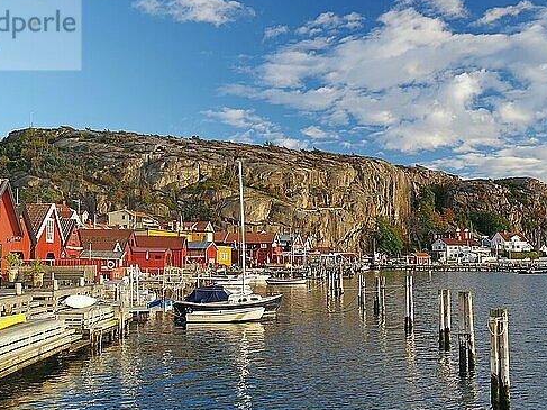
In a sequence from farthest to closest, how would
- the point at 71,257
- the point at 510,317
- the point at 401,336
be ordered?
the point at 71,257, the point at 510,317, the point at 401,336

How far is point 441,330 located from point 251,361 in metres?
10.6

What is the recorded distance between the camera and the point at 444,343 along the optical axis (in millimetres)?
34514

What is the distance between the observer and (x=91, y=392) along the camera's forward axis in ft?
79.5

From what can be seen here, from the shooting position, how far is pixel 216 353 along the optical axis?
33.6 metres

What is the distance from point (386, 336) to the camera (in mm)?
40377

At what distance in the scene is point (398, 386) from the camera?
26007 mm

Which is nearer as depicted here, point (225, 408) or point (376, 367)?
point (225, 408)

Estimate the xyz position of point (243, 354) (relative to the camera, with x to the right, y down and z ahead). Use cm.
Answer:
(-151, 743, 3307)

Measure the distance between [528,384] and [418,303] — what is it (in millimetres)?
38093

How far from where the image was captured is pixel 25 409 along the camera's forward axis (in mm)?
21138

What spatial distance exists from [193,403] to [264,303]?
74.0ft

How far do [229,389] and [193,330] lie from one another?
1619 cm

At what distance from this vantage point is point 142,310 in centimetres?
4500

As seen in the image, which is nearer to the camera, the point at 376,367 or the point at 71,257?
the point at 376,367

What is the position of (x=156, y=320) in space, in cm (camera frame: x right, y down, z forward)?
(-825, 817, 4680)

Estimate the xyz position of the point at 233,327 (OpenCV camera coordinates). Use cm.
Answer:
(-261, 790, 4291)

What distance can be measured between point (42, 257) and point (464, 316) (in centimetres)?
3776

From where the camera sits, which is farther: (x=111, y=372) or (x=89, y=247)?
(x=89, y=247)

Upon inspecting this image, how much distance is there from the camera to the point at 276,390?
82.6 feet

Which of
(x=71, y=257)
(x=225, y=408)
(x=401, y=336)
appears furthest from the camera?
(x=71, y=257)

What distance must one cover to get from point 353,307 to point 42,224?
27.9 m

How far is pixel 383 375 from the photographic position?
28.2m
